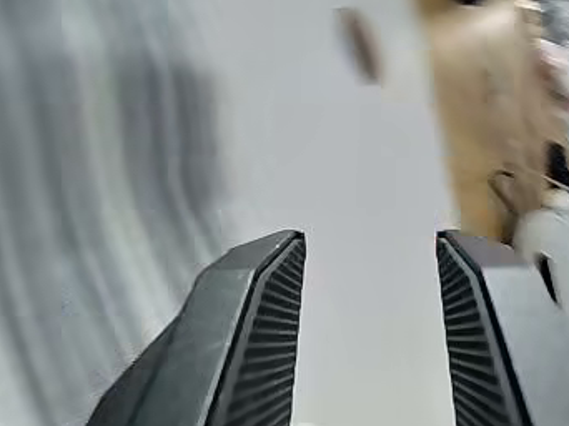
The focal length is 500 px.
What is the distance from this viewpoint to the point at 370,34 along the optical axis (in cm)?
33.4

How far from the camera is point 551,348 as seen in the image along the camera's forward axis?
58 millimetres

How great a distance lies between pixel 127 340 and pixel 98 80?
7.4 cm

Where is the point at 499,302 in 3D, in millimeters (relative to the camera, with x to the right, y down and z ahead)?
(29, 12, 65)

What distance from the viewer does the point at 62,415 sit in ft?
0.419

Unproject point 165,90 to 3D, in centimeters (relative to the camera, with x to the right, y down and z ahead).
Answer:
(-3.8, -4.0, 17.5)

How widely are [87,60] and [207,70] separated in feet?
0.152

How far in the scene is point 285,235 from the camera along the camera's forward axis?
0.099 metres

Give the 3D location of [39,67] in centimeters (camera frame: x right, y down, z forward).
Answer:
(-6.2, -3.8, 14.4)

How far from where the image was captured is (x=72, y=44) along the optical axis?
153 mm

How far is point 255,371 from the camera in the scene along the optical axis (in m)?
0.069

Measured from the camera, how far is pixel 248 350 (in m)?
0.068

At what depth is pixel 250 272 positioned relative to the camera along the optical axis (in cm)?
7.9

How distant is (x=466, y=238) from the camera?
3.41 inches
